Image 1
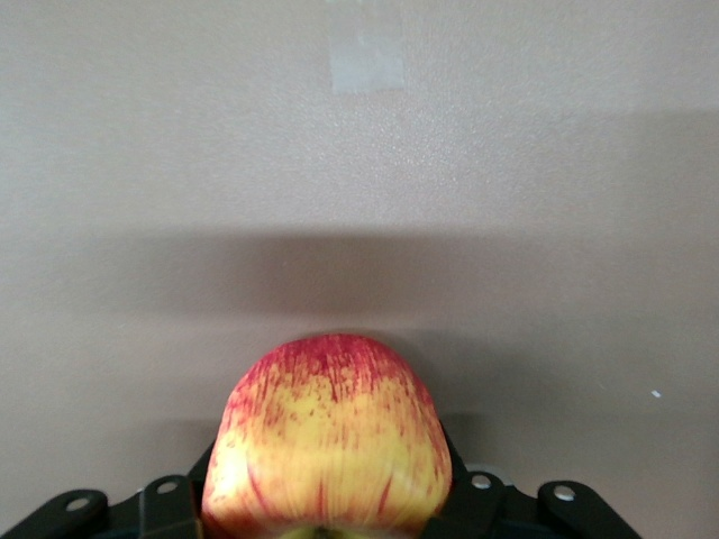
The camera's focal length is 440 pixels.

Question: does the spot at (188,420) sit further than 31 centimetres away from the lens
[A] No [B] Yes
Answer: A

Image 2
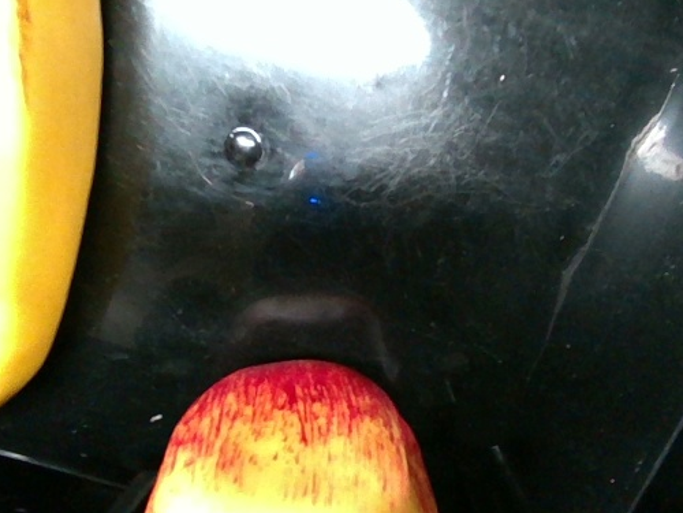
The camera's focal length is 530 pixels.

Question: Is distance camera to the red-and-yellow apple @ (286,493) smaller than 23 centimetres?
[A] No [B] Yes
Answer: B

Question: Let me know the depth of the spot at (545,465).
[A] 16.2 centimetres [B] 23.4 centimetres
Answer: A

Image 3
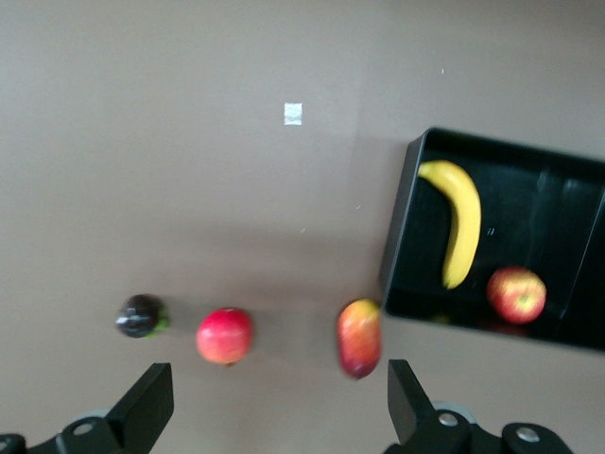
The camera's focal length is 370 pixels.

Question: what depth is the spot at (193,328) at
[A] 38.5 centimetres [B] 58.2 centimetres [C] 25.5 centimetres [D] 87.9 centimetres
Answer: B

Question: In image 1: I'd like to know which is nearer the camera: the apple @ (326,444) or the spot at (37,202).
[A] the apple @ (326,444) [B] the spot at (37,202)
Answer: A

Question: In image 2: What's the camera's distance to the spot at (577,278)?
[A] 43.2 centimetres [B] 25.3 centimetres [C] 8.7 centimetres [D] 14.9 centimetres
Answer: D

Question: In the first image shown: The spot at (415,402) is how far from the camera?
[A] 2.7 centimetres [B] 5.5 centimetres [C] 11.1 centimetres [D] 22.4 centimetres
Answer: C

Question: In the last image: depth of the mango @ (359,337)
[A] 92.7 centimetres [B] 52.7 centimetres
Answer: B

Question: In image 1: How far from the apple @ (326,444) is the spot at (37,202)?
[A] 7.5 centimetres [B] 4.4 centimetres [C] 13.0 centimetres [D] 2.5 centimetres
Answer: C

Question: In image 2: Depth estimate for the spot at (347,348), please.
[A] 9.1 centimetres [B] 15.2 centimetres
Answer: B

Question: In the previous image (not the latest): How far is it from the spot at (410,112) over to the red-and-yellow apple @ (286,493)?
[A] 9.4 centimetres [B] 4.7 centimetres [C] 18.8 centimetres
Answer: A

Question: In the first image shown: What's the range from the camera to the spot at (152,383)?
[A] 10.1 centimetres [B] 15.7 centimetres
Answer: B

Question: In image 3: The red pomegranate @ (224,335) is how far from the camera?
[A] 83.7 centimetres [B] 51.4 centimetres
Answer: B

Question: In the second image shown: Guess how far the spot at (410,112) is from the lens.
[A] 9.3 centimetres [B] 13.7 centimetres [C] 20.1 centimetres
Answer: B

